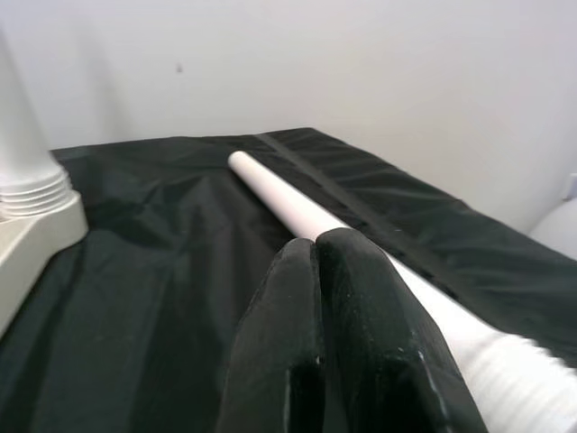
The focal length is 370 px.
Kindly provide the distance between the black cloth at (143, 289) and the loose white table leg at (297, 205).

Approx. 138 millimetres.

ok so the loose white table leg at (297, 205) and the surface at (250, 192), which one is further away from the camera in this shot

The surface at (250, 192).

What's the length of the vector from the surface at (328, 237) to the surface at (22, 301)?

Approx. 261 millimetres.

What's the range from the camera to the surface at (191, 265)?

Approx. 297 millimetres.

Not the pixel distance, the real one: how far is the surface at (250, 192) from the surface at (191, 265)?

Approx. 140 millimetres.

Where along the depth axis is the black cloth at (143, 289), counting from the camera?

Approx. 271 millimetres.

